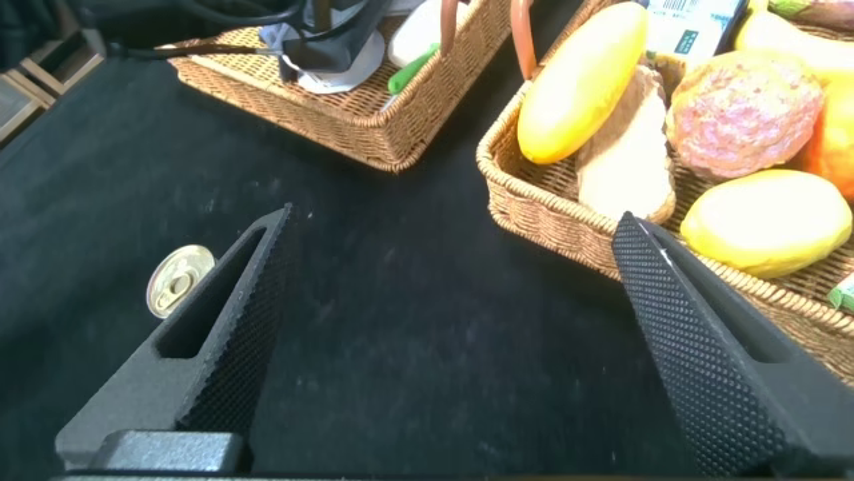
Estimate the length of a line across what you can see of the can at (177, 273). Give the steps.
Real size ≈ 6.6 cm
Opposite edges: (147, 306), (204, 246)
Apparent size = sqrt((204 - 147)^2 + (306 - 246)^2) = 83 px
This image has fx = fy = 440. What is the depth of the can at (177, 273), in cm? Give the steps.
Depth = focal length * real size / apparent size = 440 * 6.6 / 83 = 35.0 cm
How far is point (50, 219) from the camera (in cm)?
49.8
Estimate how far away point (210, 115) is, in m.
0.515
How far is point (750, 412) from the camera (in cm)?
7.2
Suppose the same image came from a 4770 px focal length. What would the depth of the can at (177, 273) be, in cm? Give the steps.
Depth = focal length * real size / apparent size = 4770 * 6.6 / 83 = 379.3 cm
